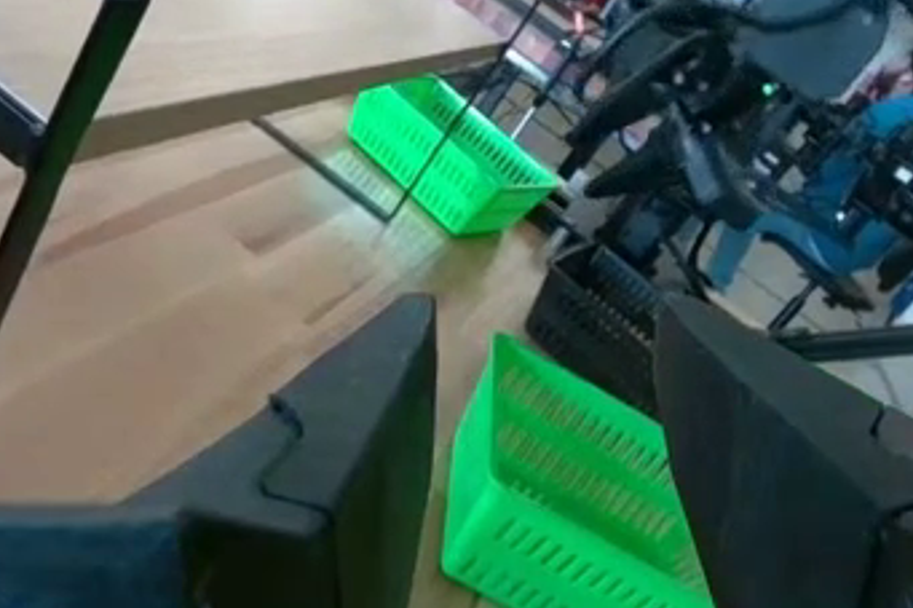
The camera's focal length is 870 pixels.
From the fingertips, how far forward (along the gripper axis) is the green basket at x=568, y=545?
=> About 16.8 centimetres.
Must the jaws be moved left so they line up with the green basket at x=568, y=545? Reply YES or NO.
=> NO.
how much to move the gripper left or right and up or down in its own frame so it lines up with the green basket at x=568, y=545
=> Right by 2.2 centimetres, down by 18.6 centimetres.
